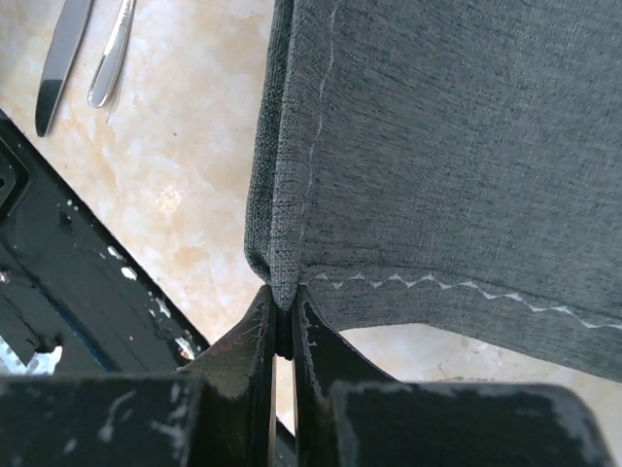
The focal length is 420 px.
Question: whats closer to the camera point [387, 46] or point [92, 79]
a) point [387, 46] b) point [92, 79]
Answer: a) point [387, 46]

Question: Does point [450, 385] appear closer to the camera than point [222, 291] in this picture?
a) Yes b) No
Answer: a) Yes

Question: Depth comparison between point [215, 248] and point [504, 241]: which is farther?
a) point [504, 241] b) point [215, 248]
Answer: b) point [215, 248]

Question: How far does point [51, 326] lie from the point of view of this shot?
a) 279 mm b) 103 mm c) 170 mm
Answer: a) 279 mm

